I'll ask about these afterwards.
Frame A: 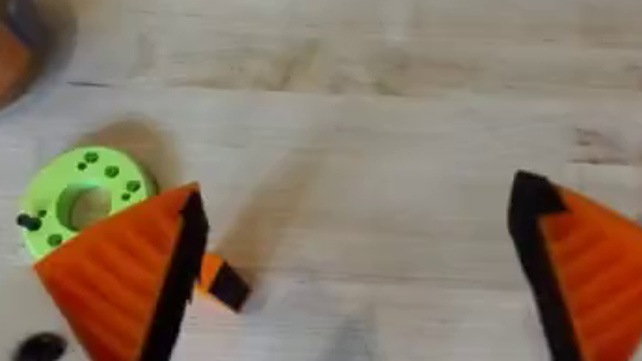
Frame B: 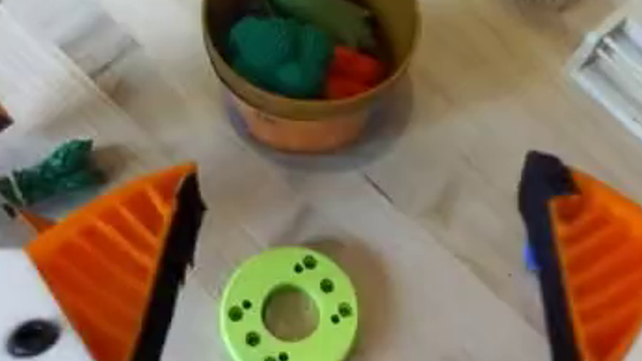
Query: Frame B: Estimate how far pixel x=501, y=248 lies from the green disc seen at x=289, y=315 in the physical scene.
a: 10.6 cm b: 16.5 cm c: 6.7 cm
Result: b: 16.5 cm
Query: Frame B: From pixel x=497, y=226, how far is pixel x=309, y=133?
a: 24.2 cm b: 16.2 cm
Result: b: 16.2 cm
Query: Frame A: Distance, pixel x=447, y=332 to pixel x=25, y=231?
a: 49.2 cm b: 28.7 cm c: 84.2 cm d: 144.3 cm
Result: b: 28.7 cm
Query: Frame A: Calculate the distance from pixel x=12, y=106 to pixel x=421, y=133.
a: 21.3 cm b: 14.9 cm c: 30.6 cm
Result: c: 30.6 cm
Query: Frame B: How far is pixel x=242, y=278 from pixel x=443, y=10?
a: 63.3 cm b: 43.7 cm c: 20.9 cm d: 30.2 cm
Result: d: 30.2 cm
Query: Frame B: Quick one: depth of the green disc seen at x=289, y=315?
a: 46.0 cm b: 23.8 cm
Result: a: 46.0 cm
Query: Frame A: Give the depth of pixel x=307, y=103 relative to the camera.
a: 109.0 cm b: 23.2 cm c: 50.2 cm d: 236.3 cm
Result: c: 50.2 cm
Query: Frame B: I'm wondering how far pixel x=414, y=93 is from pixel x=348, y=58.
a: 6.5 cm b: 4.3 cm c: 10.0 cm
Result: c: 10.0 cm
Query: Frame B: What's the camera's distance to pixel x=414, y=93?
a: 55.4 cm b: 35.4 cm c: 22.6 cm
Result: a: 55.4 cm
